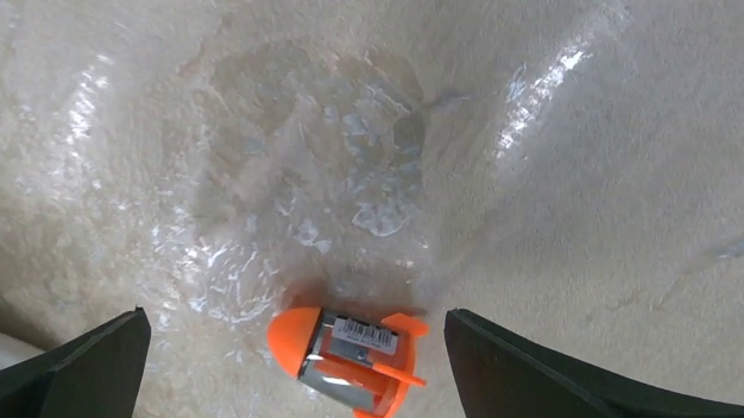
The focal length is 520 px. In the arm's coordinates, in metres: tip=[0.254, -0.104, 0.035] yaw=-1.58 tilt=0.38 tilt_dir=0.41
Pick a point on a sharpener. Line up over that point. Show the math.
Sharpener: pixel (345, 359)
Spot straight below the gripper: (311, 266)
Gap right in the image ≈ 0.013 m
Gap up in the image ≈ -0.020 m
Image right, in the arm's axes = (cos(yaw), sin(yaw)) = (cos(-1.58), sin(-1.58)) = (-0.009, -1.000)
Image up, in the arm's axes = (-sin(yaw), cos(yaw)) = (1.000, -0.009)
Move = gap right × image right + gap up × image up = 0.013 × (-0.009, -1.000) + (-0.020) × (1.000, -0.009) = (-0.020, -0.013) m
Target = tip + move = (0.254, -0.104) + (-0.020, -0.013) = (0.234, -0.117) m
Length of the move = √((-0.020)² + (-0.013)²) = 0.024 m
Lined up before the move (within 0.02 m)? 0.024 ≥ 0.02, so no
